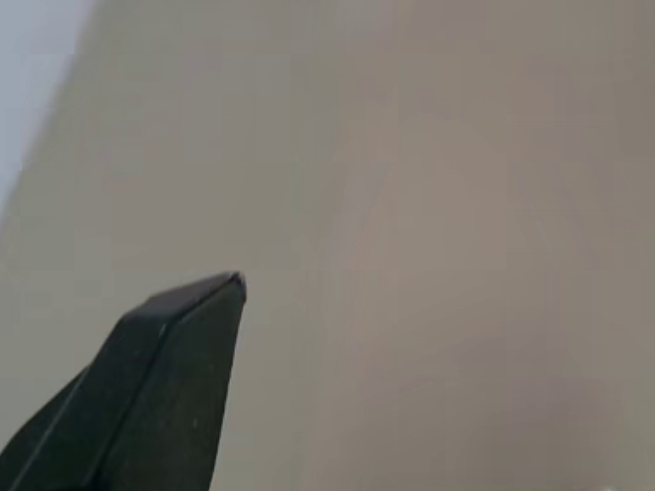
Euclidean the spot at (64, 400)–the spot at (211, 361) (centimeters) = 2.3
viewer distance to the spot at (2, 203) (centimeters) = 63.6
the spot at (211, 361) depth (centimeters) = 8.9
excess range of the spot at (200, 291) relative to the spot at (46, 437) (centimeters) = 2.5
